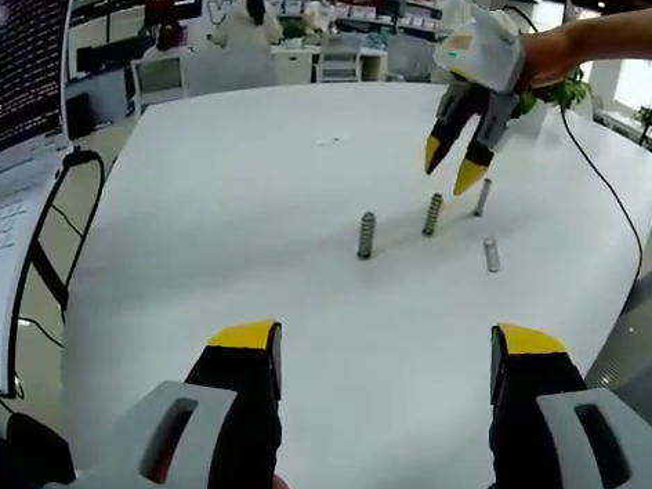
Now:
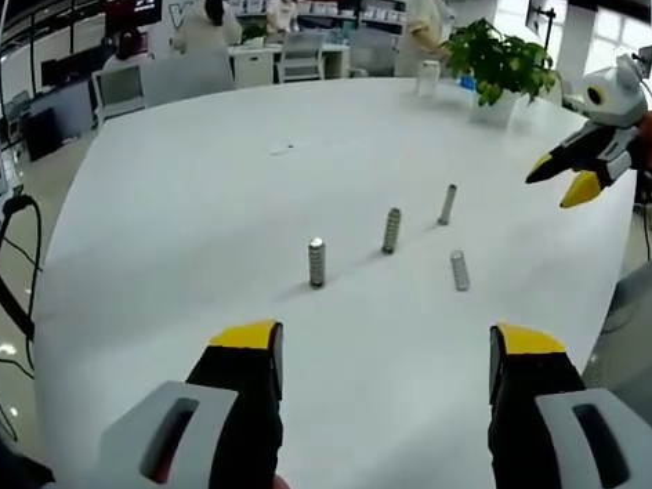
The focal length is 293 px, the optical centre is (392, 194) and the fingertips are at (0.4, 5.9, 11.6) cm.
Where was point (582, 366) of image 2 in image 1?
[589, 361]
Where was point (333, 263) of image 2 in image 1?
[379, 238]
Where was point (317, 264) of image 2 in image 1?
[366, 235]
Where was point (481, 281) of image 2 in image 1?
[511, 266]
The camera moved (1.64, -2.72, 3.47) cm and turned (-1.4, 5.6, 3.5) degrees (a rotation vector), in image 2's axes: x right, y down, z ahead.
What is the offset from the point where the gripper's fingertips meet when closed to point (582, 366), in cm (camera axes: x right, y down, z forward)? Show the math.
Same point in image 1: (589, 361)
Lens distortion: too large to triangulate
Depth by eye ≈ 21.5 cm
Right of the camera ≈ 19.6 cm
Down from the camera ≈ 17.8 cm
From the fingertips = (right, down, depth) − fingertips = (19.6, 17.8, 21.5) − (0.4, 5.9, 11.6) = (19.2, 11.9, 9.9) cm
Between the fingers? no
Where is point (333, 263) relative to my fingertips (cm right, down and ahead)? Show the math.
Same point in image 1: (379, 238)
Lens distortion: small
Corrected for the turn = (379, 238) rotated by (1.4, -5.6, -3.5) degrees = (353, 233)
Shift in y = 233 − 263 = -30 px
Pixels from centre = 233 − 194 = 39 px
Depth = (focal length × move down − pixels from centre × move ahead) ÷ shift = (293 × (-2.72) − 39 × 3.47) ÷ (-30) = (-796.96 − 135.33) ÷ (-30) = -932.29 ÷ (-30) = 31.1 cm
Right of the camera ≈ -6.5 cm
Down from the camera ≈ 7.6 cm
From the fingertips = (right, down, depth) − fingertips = (-6.5, 7.6, 31.1) − (0.4, 5.9, 11.6) = (-6.9, 1.7, 19.5) cm
Between the fingers? no
